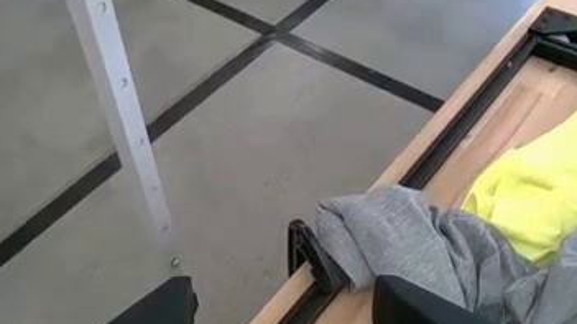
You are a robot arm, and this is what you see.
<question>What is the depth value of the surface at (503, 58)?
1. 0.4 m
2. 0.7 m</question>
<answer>2.</answer>
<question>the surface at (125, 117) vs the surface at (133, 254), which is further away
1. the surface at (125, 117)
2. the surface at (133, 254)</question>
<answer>2.</answer>
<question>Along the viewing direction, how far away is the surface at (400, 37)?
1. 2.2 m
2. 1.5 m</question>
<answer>1.</answer>
